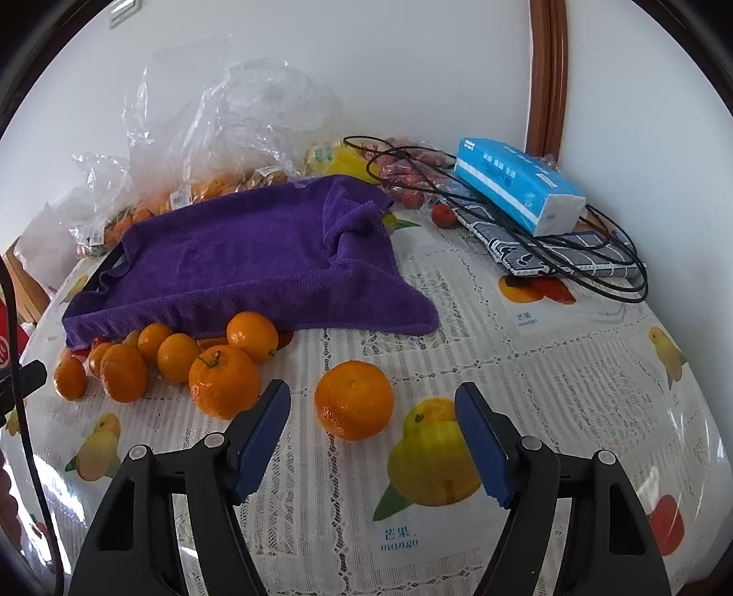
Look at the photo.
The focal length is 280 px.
Input: Picture a shutter sliding up over the image from the bottom. Which gets covered first: the lone mandarin at (354, 399) or the blue tissue pack at (518, 186)?
Output: The lone mandarin.
Input: To help a person at the camera spot the lone mandarin at (354, 399), should I tell them it's left or right of the blue tissue pack at (518, 186)?
Output: Left.
Input: If a waterline drawn on the image rose steadily from its bottom edge, which of the blue tissue pack at (518, 186) or the lone mandarin at (354, 399) would it reach first?
Output: The lone mandarin.
Input: Does moving the blue tissue pack at (518, 186) a short way to the right in the image take it farther from the stemmed mandarin at (225, 382)?
Output: Yes.
Input: Drag the stemmed mandarin at (225, 382) horizontally toward the nearest side edge of the frame. Which of its sides is at the back, left or right?
Output: Right.
